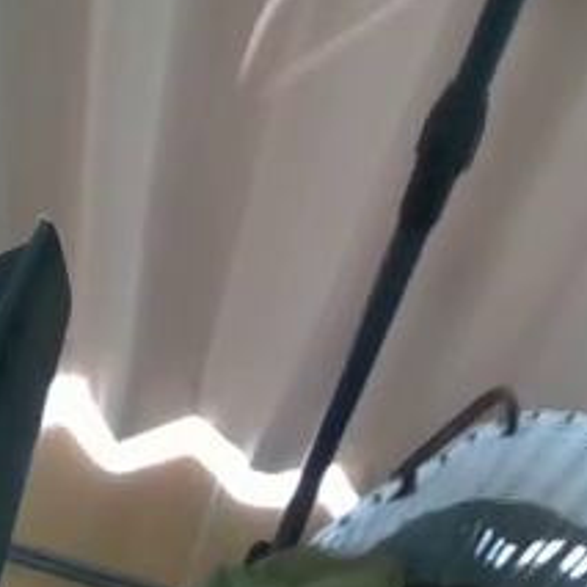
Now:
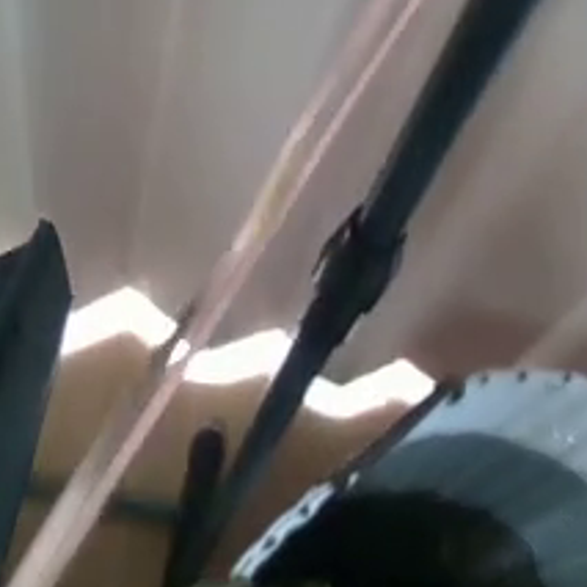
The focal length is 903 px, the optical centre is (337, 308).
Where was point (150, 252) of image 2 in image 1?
[220, 374]
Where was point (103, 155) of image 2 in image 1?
[193, 258]
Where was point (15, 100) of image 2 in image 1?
[129, 199]
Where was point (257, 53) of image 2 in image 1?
[335, 156]
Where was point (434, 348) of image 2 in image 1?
hidden
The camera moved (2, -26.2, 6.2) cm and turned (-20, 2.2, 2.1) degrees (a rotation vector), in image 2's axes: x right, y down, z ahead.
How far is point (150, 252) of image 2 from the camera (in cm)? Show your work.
In image 1: (220, 374)
Lens distortion: small
Corrected for the turn = (220, 374) rotated by (20, -2.2, -2.1) degrees = (176, 57)
Parallax in y = 57 - 252 = -195 px
Pixels from centre = 57 - 308 = -251 px
Depth = (focal length * move down - pixels from centre * move ahead) / parallax = (903 * (-26.2) - (-251) * 6.2) / (-195) = (-23658.6 - (-1556.2)) / (-195) = -22102.4 / (-195) = 113.3 cm
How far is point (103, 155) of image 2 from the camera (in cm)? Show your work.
In image 1: (193, 258)
Lens distortion: small
Corrected for the turn = (193, 258) rotated by (20, -2.2, -2.1) degrees = (135, -73)
Parallax in y = -73 - 155 = -228 px
Pixels from centre = -73 - 308 = -381 px
Depth = (focal length * move down - pixels from centre * move ahead) / parallax = (903 * (-26.2) - (-381) * 6.2) / (-228) = (-23658.6 - (-2362.2)) / (-228) = -21296.4 / (-228) = 93.4 cm
